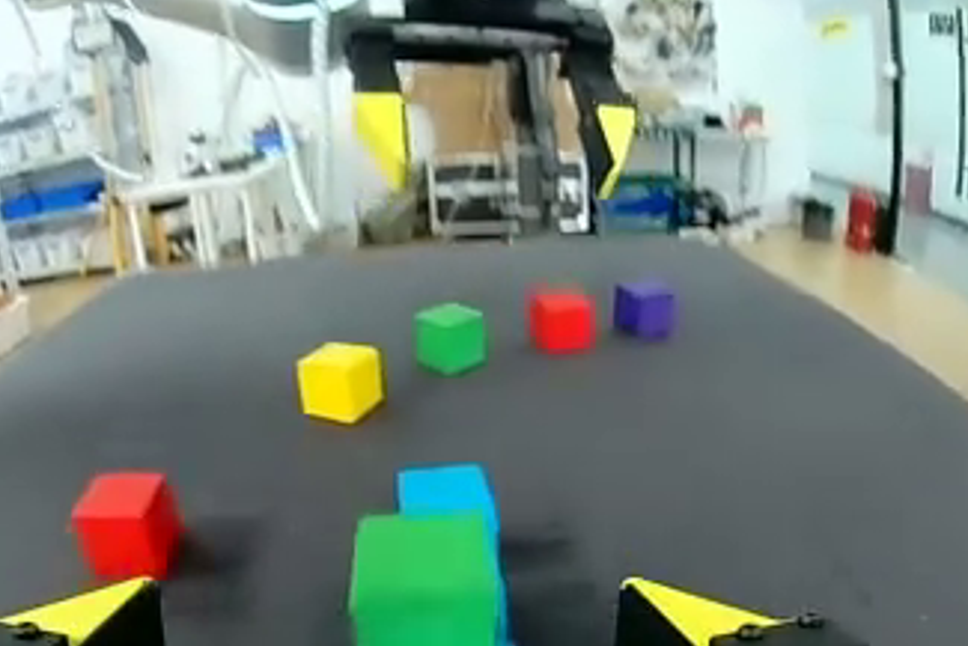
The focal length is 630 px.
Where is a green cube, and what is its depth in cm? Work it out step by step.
Location: (424, 596)
Edges: (349, 602), (498, 597)
Size in the image = √((498 − 349)² + (602 − 597)²) = 149 px
True size ≈ 3.1 cm
Distance from the camera = focal length × true size ÷ size in the image = 630 × 3.1 ÷ 149 = 13.1 cm
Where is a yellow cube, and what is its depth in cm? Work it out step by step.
Location: (344, 373)
Edges: (299, 382), (379, 382)
Size in the image = 379 − 299 = 80 px
True size ≈ 4.1 cm
Distance from the camera = focal length × true size ÷ size in the image = 630 × 4.1 ÷ 80 = 32.3 cm
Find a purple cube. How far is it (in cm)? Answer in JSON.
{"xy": [641, 308], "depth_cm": 39.0}
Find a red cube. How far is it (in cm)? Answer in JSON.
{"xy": [126, 522], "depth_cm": 20.0}
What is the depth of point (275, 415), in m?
0.332
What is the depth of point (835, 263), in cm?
336.2
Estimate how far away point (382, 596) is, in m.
0.123
